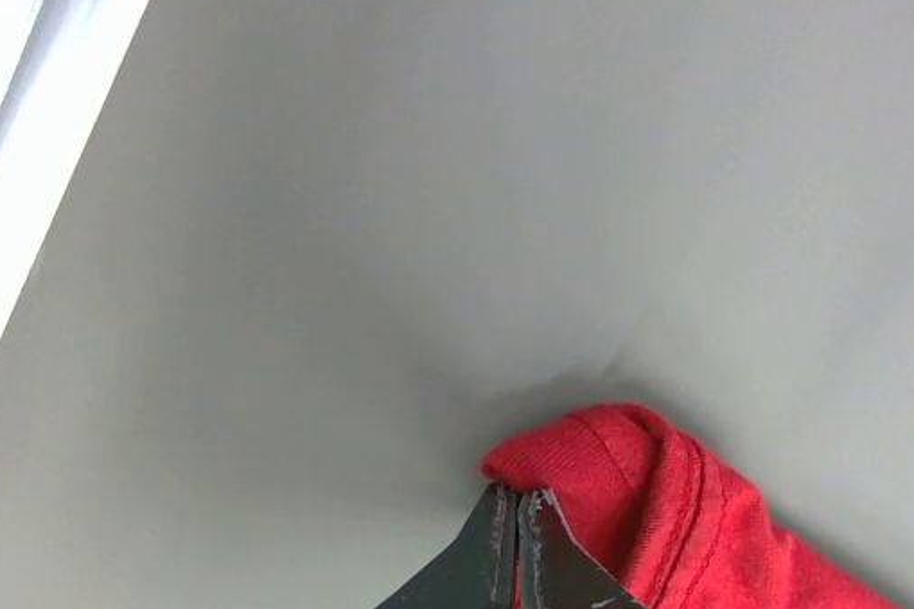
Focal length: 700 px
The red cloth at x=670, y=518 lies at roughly 14.9 cm from the camera.
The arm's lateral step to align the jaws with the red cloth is 3.2 cm to the right.
